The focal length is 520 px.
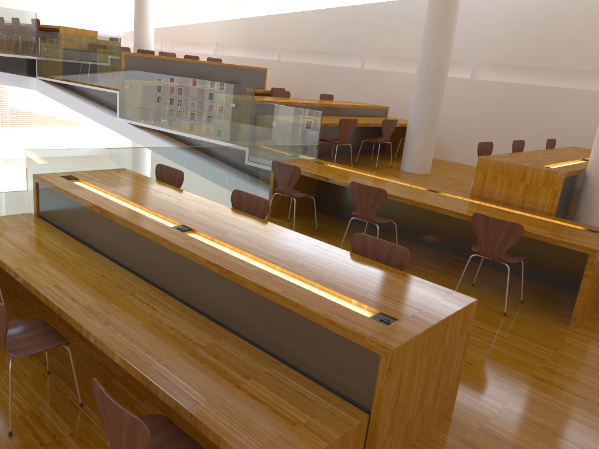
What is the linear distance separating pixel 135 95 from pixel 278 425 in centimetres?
709

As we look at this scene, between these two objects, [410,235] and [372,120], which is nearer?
[410,235]

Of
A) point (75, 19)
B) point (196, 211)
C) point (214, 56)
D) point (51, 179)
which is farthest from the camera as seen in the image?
point (75, 19)

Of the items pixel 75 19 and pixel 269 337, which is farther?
pixel 75 19

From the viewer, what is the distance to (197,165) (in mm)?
4994

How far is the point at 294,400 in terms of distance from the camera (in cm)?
207

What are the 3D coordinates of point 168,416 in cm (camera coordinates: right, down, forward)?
(-71, 104, 281)

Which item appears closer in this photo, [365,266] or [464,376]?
[365,266]

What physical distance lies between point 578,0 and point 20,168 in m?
13.9

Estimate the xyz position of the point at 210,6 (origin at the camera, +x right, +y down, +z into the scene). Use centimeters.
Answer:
(-215, -528, 1256)

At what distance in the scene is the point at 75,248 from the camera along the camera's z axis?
338cm

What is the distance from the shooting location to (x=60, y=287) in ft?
9.25

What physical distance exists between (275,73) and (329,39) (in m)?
1.57

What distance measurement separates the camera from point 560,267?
4.44 metres

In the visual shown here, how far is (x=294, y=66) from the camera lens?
10909 mm

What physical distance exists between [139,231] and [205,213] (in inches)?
19.8

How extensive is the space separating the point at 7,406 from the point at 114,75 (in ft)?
21.4

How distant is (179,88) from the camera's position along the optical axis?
7.36m

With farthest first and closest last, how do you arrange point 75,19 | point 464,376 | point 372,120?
point 75,19 → point 372,120 → point 464,376

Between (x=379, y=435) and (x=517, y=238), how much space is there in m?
2.20

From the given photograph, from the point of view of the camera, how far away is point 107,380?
10.0 feet

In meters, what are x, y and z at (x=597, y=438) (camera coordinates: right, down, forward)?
(1.45, 1.04, 2.53)

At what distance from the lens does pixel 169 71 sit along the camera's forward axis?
28.9 ft
